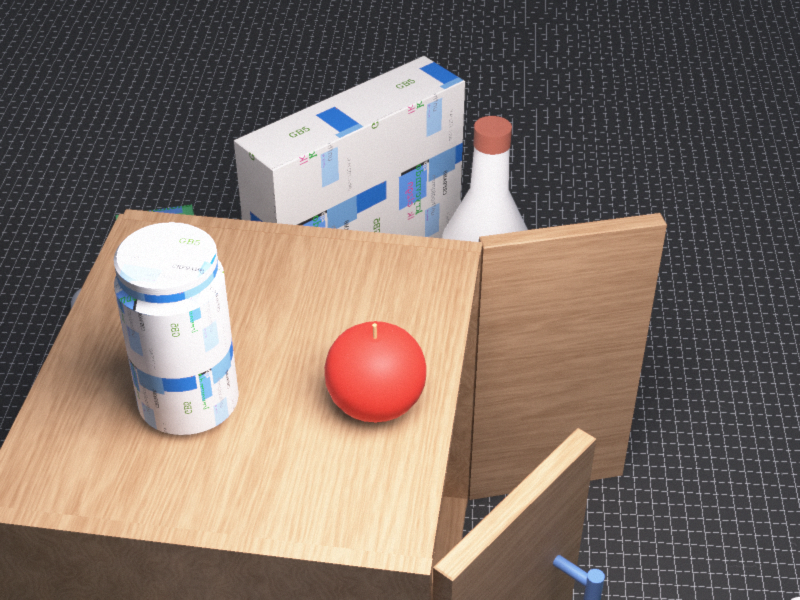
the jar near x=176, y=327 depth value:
72 cm
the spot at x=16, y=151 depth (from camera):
151 cm
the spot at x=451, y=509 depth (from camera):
110 cm
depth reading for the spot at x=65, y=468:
77 cm
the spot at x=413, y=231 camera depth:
117 cm
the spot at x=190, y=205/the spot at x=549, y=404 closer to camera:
the spot at x=549, y=404
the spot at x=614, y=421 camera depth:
108 cm
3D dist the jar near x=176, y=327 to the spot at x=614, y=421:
48 cm
